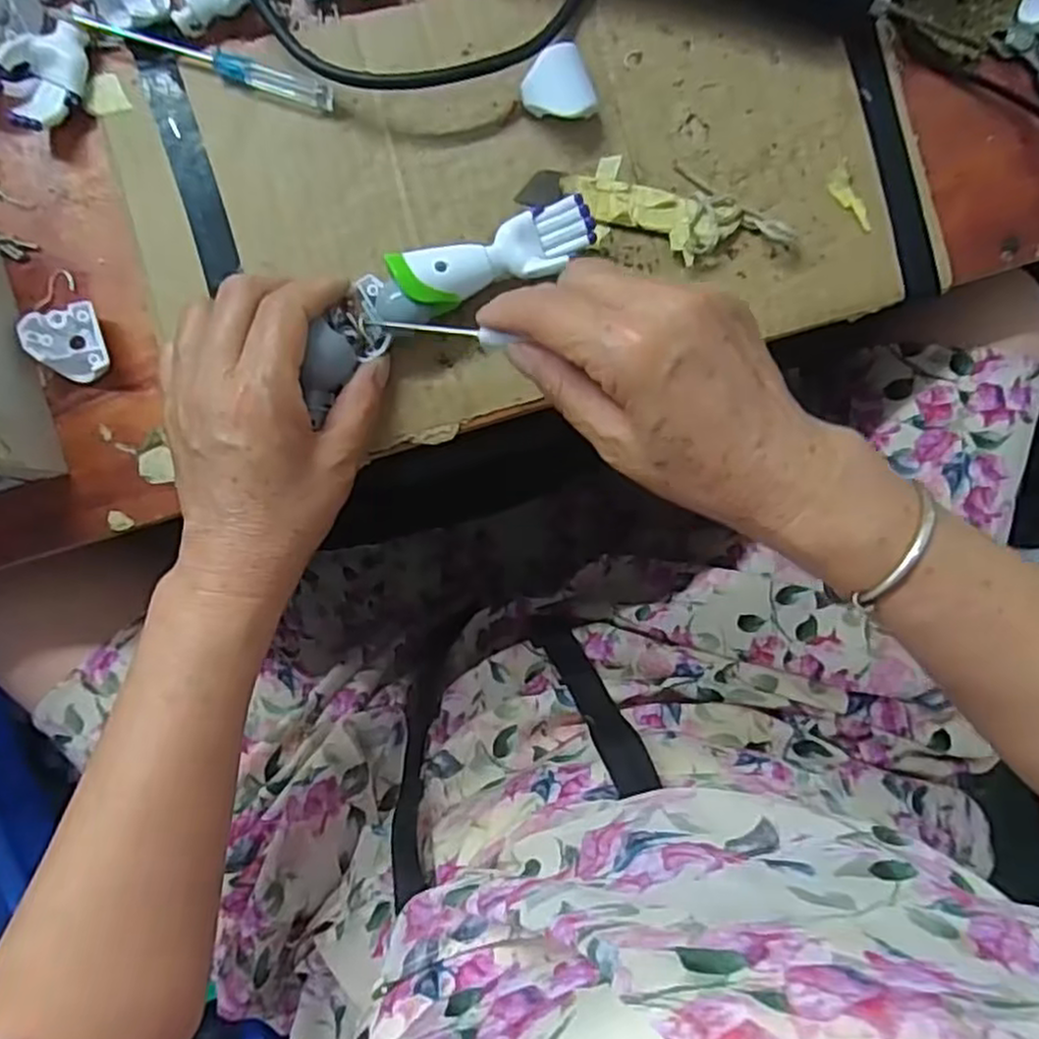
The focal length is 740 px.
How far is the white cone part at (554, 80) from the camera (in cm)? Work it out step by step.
Edges: (562, 41), (562, 119)
Physical span across the line of sight ≈ 3.6 cm
Span in the image = 119 - 41 = 78 px
Distance from the camera = focal length * physical span / span in the image = 740 * 3.6 / 78 = 34.2 cm
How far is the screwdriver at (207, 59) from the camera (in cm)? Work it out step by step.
Edges: (69, 16), (334, 102)
Physical span across the line of sight ≈ 12.3 cm
Span in the image = sqrt((334 - 69)^2 + (102 - 16)^2) = 279 px
Distance from the camera = focal length * physical span / span in the image = 740 * 12.3 / 279 = 32.6 cm
